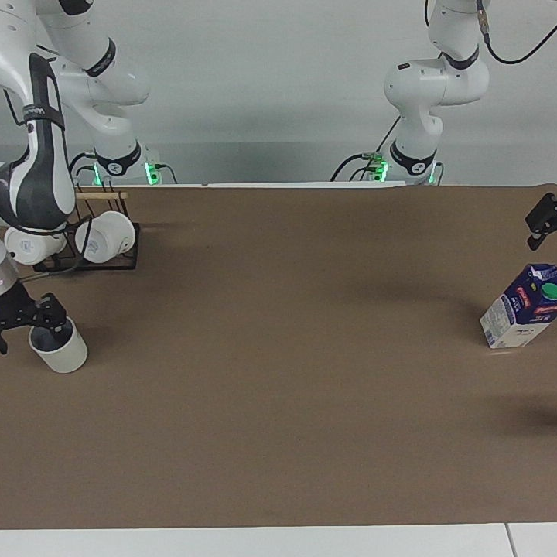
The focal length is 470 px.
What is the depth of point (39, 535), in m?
0.769
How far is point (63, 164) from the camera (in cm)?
71.2
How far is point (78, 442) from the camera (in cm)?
85.6
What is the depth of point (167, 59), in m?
1.603
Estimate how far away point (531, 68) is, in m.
1.688
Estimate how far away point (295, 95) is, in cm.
173.9
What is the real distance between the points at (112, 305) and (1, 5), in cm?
56.7
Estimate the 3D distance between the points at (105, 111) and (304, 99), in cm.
82.0
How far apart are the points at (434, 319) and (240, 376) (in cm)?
43.2
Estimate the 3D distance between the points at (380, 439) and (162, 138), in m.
1.442
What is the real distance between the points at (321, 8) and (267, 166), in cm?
66.5
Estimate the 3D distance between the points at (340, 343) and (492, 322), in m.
0.311
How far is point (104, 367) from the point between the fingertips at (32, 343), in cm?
14.5
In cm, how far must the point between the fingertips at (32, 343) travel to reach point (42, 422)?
14.9
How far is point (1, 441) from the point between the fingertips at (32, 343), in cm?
18.3
